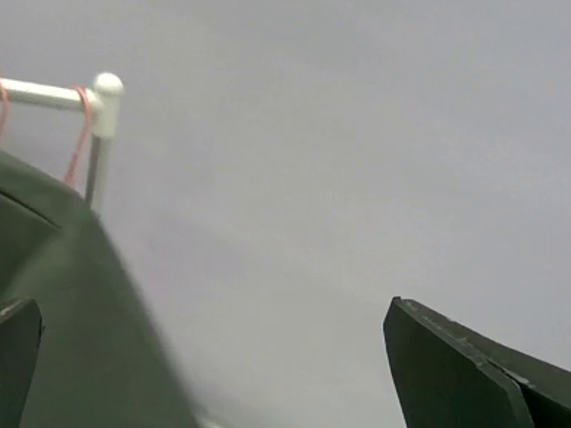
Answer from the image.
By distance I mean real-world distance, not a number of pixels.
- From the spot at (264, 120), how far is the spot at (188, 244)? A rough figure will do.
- 21 cm
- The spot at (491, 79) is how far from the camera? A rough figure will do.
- 65 cm
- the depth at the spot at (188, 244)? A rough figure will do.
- 82 cm
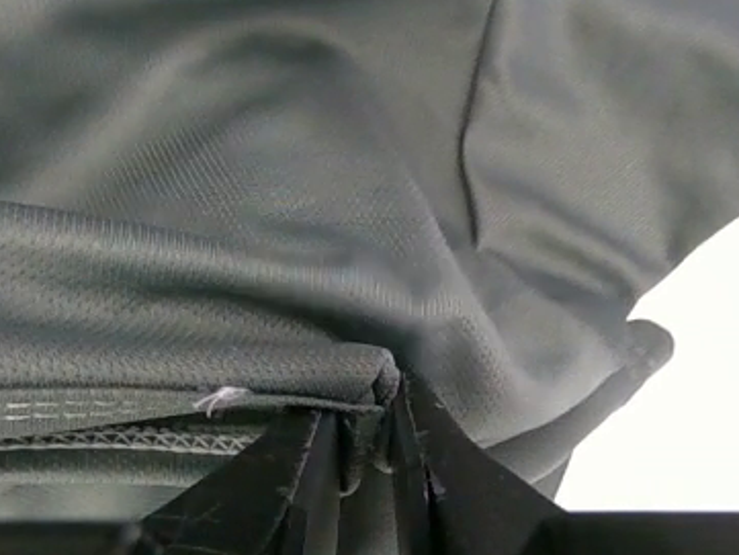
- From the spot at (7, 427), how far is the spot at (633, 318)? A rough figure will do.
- 16 cm
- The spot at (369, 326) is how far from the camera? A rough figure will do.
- 16 cm
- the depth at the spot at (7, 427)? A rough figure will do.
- 14 cm
